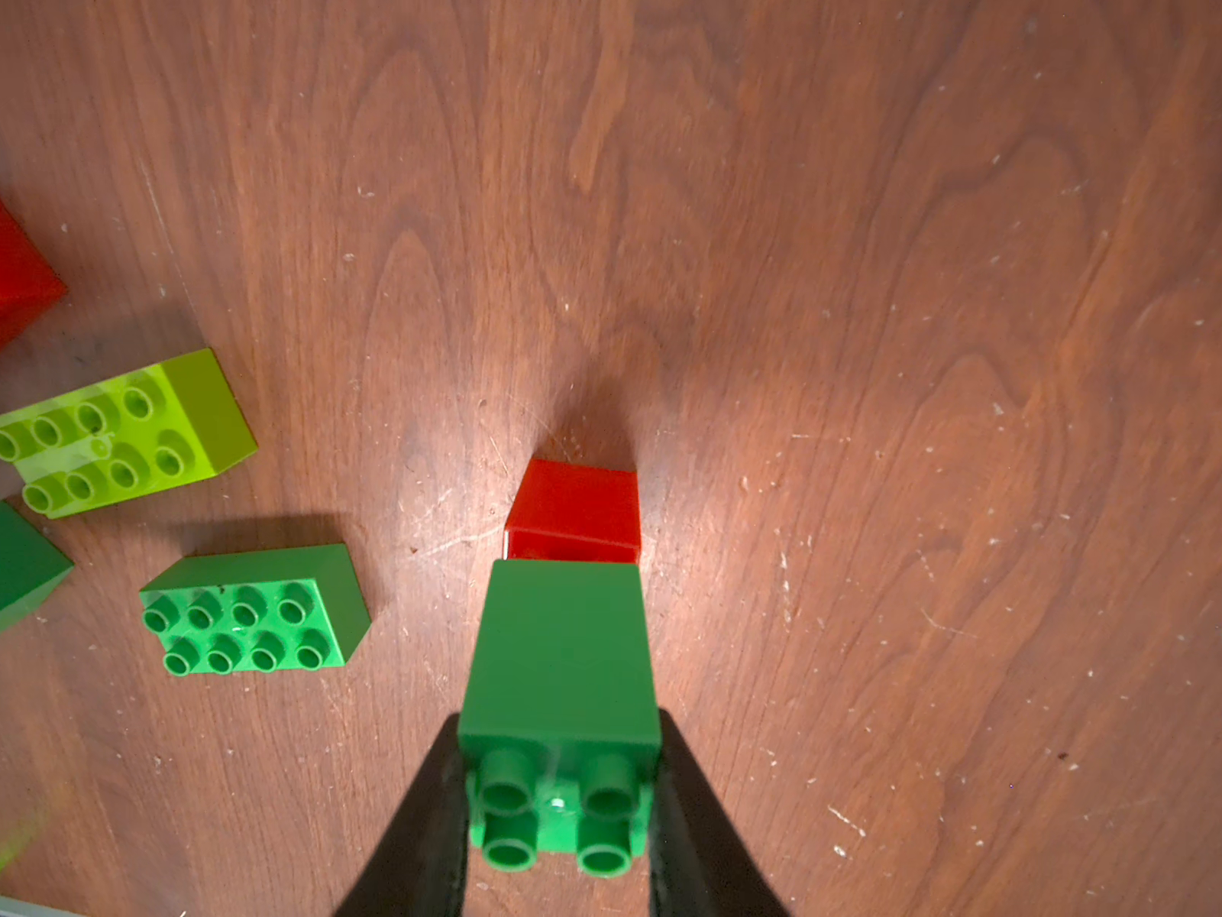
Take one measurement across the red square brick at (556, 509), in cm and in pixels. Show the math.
Physical size ≈ 3.2 cm
Edge pixels: (512, 507), (639, 513)
Apparent size = sqrt((639 - 512)^2 + (513 - 507)^2) = 127 px
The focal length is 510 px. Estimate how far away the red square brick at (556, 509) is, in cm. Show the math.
Depth = focal length * physical size / apparent size = 510 * 3.2 / 127 = 12.9 cm
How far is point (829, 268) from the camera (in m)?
0.127
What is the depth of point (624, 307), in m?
0.135
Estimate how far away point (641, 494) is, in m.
0.152
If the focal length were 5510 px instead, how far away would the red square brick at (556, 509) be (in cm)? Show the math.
Depth = focal length * physical size / apparent size = 5510 * 3.2 / 127 = 138.8 cm
